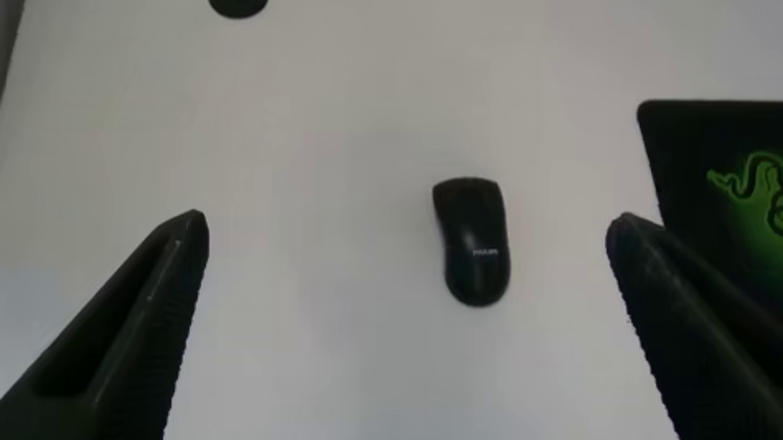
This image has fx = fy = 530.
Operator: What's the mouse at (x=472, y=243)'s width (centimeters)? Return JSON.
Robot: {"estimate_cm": 5.0}
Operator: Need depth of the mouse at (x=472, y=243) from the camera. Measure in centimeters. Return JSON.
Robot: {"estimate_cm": 42.7}
